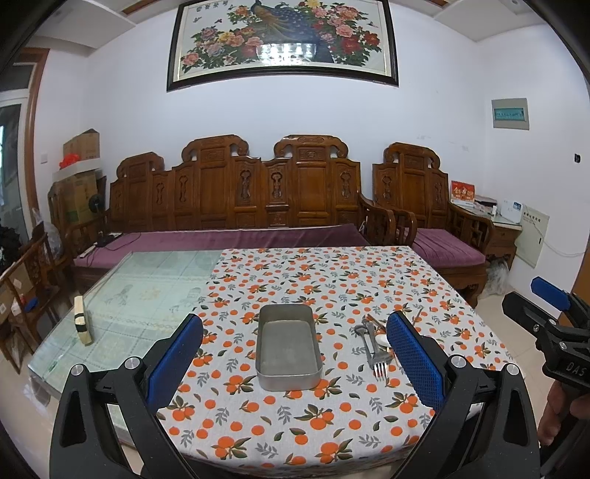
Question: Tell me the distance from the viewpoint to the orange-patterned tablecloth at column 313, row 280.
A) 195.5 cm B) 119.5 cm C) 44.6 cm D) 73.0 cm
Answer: D

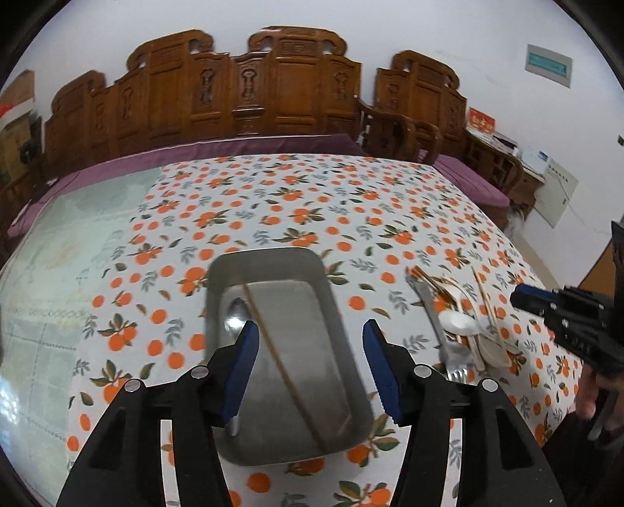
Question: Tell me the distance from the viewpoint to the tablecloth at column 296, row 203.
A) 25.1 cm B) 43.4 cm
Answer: B

